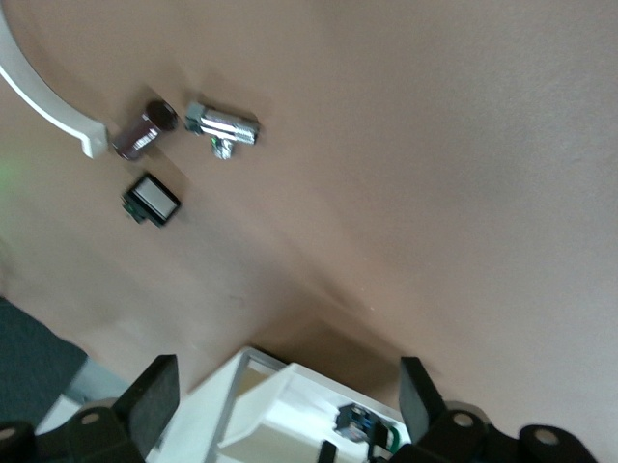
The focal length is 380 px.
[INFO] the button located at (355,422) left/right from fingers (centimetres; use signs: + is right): +6
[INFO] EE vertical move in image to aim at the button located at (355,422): down
